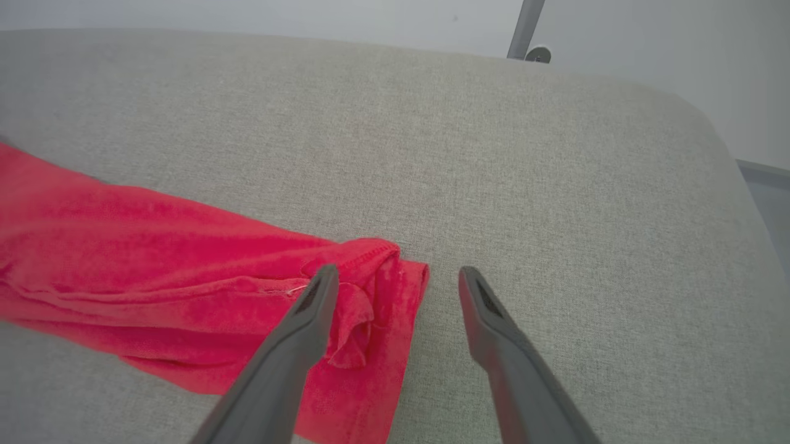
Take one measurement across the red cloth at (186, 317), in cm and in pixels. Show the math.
Physical span ≈ 10.4 cm
Endpoints: (171, 381), (214, 208)
Span in the image = √((214 - 171)² + (381 - 208)²) = 178 px
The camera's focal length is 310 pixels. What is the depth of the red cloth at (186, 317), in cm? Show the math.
Distance = focal length × physical span / span in the image = 310 × 10.4 / 178 = 18.1 cm
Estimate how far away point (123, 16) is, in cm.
57.0
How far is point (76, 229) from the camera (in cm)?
19.1
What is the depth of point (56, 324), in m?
0.17
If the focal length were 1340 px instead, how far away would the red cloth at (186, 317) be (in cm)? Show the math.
Distance = focal length × physical span / span in the image = 1340 × 10.4 / 178 = 78.3 cm
